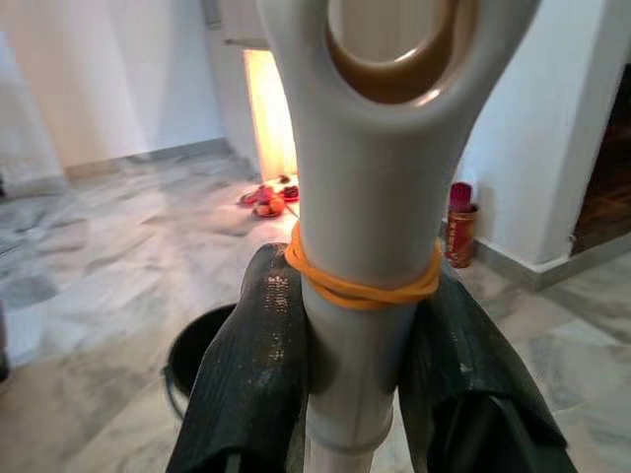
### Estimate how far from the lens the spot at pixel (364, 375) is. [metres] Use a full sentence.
Relative to the camera, the spot at pixel (364, 375) sits at a depth of 0.073 metres.

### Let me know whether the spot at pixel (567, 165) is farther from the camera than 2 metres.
no

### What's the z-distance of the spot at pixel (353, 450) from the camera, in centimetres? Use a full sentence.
The camera sees the spot at pixel (353, 450) at a depth of 9.4 centimetres.

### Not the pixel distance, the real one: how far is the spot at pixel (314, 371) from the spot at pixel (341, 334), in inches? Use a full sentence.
Measured in 3D, the distance from the spot at pixel (314, 371) to the spot at pixel (341, 334) is 0.6 inches.

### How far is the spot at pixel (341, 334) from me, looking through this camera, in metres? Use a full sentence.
The spot at pixel (341, 334) has a depth from the camera of 0.066 metres.

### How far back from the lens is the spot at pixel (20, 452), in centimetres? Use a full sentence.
From the viewpoint of this photo, the spot at pixel (20, 452) is 100.5 centimetres away.

